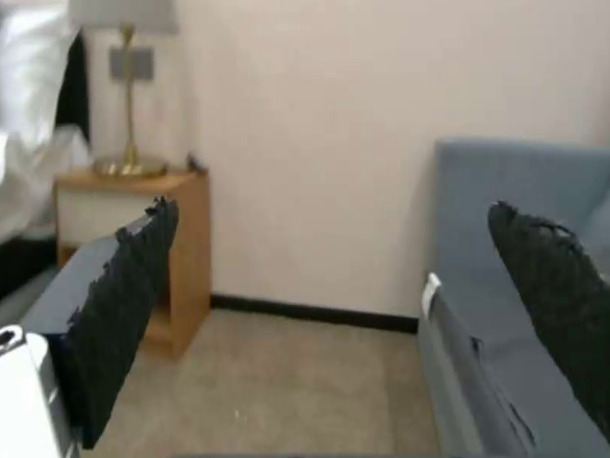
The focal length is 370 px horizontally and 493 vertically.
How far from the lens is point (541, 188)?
1118mm

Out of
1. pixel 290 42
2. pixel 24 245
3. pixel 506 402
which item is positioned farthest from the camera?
pixel 290 42

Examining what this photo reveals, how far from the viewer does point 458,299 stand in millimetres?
920

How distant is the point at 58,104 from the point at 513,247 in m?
1.576

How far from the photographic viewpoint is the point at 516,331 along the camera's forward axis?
78.9cm

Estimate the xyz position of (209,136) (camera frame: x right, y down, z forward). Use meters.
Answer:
(-0.363, -0.264, 1.405)

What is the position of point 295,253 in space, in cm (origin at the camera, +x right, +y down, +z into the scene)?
(-3.5, 7.1, 143.9)

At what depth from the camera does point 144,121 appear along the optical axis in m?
1.426

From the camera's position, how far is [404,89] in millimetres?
1284

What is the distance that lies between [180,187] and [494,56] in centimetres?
108.1

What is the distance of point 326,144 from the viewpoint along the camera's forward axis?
1.354m

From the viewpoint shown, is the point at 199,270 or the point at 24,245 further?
the point at 199,270

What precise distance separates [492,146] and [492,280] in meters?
0.321

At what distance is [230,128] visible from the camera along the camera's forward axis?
1390mm

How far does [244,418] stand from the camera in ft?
3.358

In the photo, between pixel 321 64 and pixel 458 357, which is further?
pixel 321 64

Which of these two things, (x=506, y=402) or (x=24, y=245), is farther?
(x=24, y=245)

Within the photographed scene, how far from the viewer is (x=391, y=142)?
132.3cm

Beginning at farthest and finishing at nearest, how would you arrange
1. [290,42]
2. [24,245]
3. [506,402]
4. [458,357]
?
[290,42]
[24,245]
[458,357]
[506,402]

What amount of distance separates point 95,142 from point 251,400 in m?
0.993

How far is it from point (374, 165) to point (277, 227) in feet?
1.323

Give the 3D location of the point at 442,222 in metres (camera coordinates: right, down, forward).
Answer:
(0.442, -0.015, 1.201)

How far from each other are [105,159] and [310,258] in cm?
79.1
